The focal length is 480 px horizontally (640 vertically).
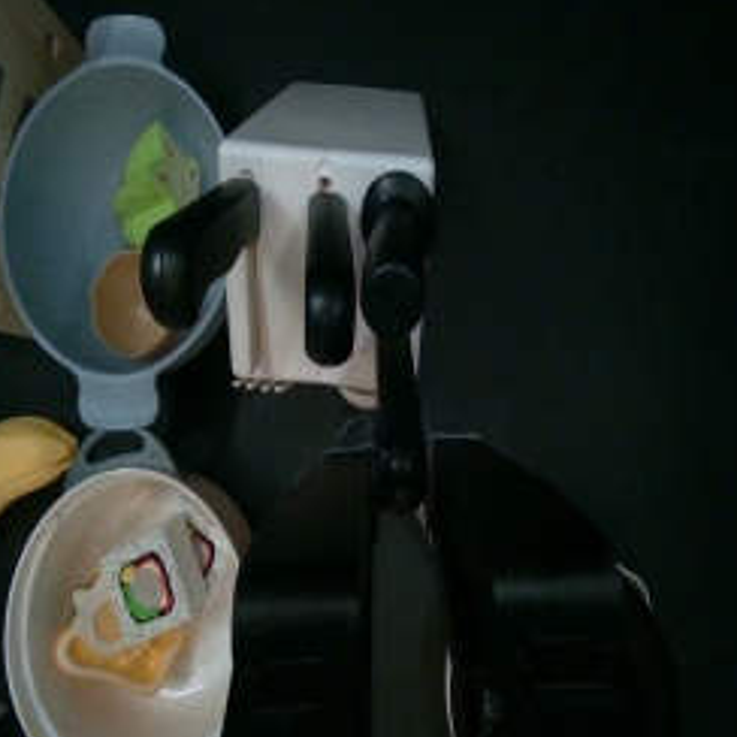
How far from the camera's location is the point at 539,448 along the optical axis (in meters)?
0.271

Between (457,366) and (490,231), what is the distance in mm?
63

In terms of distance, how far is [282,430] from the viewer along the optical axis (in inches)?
10.93

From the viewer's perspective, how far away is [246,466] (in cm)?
27.8

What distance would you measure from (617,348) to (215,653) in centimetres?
26.8

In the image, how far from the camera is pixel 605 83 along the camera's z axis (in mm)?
279

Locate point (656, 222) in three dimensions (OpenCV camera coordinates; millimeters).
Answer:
(170, -65, 275)

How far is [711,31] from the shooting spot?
0.278 m

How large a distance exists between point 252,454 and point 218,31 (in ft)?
0.630

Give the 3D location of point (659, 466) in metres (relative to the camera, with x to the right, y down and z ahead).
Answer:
(0.168, 0.042, 0.269)

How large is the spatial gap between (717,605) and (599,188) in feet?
0.629

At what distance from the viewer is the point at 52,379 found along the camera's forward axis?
282mm

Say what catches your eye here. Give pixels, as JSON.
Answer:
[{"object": "white knife block", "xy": [324, 155]}, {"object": "blue bowl", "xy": [77, 170]}]

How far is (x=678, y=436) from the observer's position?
269mm

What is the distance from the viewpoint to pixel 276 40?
0.285m
